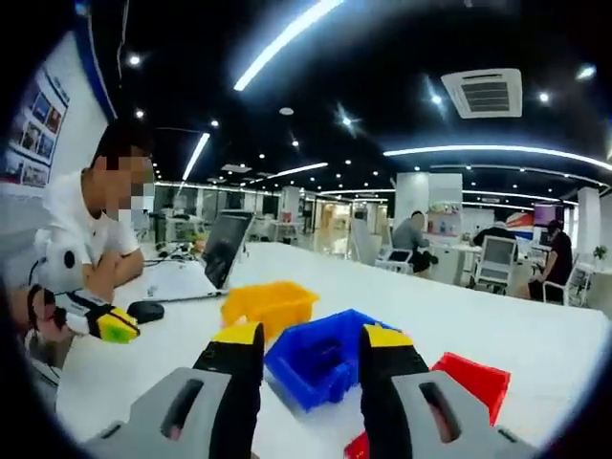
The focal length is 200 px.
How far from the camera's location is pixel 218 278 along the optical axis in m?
0.531

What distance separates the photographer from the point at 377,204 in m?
4.955

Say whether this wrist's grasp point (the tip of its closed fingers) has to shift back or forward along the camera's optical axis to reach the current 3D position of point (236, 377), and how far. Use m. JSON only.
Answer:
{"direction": "back", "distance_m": 0.075}

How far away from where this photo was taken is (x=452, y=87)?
1251 millimetres

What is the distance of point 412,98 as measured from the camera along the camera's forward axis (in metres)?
1.990

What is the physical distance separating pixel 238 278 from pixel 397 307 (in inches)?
21.05

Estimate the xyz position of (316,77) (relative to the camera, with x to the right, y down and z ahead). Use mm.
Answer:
(69, -1900, 1978)

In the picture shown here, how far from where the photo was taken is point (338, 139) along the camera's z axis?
3.580m

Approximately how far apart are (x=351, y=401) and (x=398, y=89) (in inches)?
111.27

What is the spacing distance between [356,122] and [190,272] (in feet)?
10.646

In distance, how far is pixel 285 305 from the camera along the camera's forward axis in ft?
1.142

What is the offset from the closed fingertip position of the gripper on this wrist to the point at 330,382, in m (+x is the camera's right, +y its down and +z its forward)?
(0.011, 0.111, 0.048)

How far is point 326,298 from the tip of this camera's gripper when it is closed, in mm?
471

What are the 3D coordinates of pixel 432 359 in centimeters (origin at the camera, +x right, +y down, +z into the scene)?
(22.6, 23.7, 26.6)

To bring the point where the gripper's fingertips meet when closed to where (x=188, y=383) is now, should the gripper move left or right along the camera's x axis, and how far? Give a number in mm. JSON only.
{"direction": "left", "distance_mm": 51}

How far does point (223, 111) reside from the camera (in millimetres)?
2720

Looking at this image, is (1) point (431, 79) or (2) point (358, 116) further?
(2) point (358, 116)

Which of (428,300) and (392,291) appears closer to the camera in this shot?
(428,300)

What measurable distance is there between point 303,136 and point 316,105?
104.5 centimetres

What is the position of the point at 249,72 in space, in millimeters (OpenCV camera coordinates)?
(-699, -1810, 1691)

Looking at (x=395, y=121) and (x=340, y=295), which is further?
(x=395, y=121)

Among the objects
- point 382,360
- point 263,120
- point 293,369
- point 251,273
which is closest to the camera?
point 382,360

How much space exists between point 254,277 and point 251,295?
32.0cm

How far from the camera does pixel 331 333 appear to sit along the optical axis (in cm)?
30.2

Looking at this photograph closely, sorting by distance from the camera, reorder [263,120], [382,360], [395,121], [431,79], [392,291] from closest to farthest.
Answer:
[382,360] → [392,291] → [431,79] → [395,121] → [263,120]

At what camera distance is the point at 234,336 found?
0.082 metres

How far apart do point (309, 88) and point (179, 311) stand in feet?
9.157
